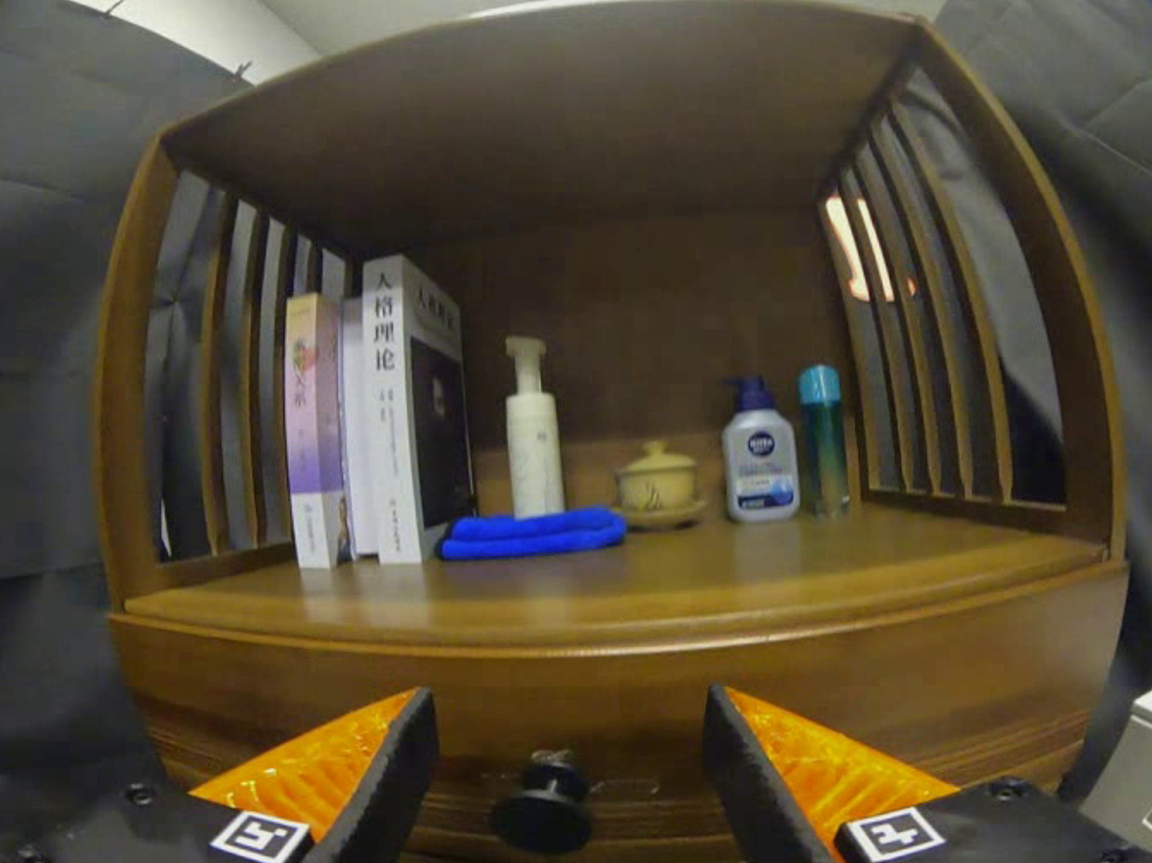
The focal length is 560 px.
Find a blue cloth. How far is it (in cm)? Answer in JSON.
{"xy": [584, 527], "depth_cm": 40.4}
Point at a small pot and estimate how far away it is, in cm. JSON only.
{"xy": [660, 472], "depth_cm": 46.0}
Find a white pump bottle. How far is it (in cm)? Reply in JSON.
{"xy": [531, 407], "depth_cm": 46.5}
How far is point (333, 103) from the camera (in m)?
0.282
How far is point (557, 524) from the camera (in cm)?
40.1
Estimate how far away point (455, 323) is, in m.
0.534
